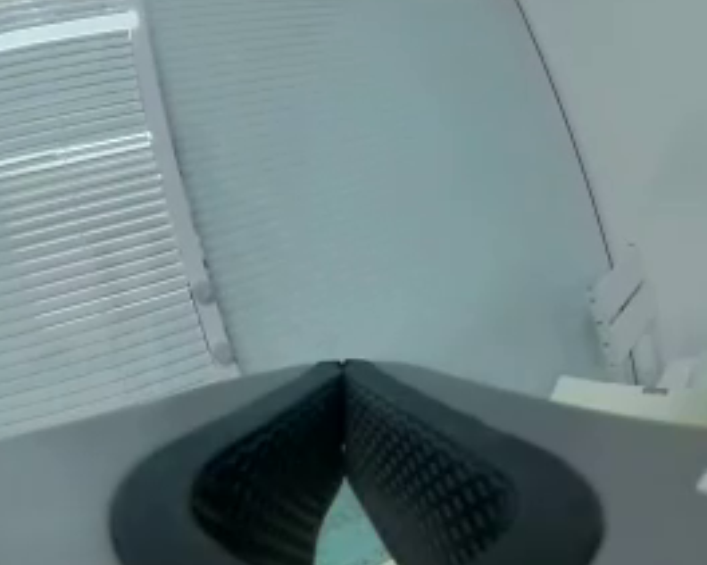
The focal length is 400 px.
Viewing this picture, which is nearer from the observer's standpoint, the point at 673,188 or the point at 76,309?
the point at 76,309

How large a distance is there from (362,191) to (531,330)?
1.885 ft

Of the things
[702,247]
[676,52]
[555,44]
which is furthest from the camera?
[555,44]

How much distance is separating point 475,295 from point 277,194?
1.654 feet

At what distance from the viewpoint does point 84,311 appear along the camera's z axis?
1.943 feet

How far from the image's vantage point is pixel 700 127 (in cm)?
84.5

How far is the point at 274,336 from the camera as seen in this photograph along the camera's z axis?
2.416ft

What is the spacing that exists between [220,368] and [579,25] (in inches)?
54.04

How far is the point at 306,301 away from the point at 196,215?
0.826ft

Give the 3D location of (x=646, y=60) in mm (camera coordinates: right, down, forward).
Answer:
(861, -590, 888)

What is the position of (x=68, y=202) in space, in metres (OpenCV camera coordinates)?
(-0.463, -0.108, 0.568)

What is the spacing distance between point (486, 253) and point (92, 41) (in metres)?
0.939

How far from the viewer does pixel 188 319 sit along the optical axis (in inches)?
26.15

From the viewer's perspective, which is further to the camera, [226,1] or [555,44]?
[555,44]

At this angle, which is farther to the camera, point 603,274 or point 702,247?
point 603,274

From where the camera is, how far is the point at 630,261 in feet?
3.561

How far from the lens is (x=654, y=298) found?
1114 millimetres

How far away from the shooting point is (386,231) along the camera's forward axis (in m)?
0.823

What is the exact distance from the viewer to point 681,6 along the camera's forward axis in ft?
2.453

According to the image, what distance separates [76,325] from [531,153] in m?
1.104

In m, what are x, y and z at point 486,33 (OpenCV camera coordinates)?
(0.379, -0.676, 0.944)

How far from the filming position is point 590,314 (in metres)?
1.120

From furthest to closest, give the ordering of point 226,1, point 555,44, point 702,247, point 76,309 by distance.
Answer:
point 555,44 > point 702,247 > point 226,1 > point 76,309
